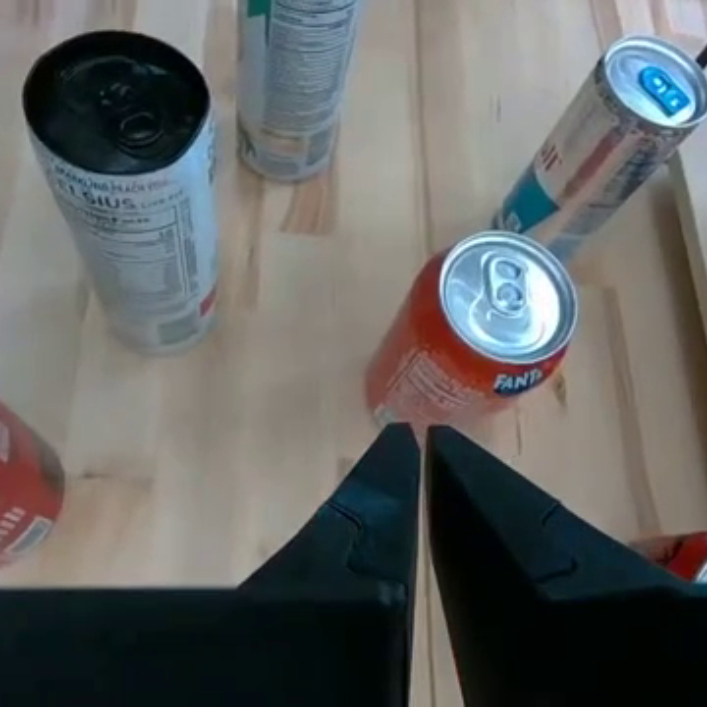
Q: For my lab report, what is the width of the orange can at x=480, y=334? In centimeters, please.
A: Around 6.0 centimeters
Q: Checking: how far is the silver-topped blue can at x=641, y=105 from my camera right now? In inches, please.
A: Around 10.7 inches
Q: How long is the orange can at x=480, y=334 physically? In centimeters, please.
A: Around 8.8 centimeters
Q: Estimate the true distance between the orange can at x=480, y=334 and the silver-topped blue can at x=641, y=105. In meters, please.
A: Around 0.132 meters
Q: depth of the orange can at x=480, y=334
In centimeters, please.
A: Around 22.8 centimeters
